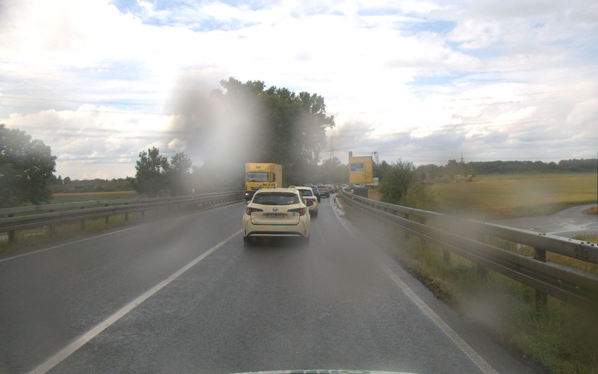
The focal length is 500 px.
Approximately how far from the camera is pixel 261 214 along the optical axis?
40.6ft

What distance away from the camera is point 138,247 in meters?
12.3

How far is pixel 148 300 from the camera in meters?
6.86

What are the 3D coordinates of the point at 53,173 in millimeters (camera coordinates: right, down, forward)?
(-21882, -847, 43847)

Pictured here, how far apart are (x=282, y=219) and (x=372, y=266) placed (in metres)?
3.37

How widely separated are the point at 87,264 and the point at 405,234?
327 inches

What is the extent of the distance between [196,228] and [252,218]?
571cm

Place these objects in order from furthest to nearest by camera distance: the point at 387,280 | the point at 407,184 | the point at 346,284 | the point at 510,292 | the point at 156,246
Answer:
1. the point at 407,184
2. the point at 156,246
3. the point at 387,280
4. the point at 346,284
5. the point at 510,292

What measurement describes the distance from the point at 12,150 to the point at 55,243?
122 ft

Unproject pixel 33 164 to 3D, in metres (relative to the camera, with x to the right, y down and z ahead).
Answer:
(-24.23, -1.70, 45.00)

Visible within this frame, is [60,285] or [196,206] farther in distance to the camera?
[196,206]

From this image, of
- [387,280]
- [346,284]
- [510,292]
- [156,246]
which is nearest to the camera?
[510,292]

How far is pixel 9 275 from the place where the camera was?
8356mm

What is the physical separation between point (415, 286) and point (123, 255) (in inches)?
254

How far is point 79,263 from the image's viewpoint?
9902 millimetres

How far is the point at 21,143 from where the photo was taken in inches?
1773

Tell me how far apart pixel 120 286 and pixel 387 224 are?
35.5 ft

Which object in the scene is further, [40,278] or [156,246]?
[156,246]

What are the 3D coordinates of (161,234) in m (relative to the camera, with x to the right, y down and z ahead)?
(-4.35, 1.48, 15.43)

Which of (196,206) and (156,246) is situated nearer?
(156,246)

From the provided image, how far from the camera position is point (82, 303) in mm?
6550

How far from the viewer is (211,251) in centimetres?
1158

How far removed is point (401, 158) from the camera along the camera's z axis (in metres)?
28.2
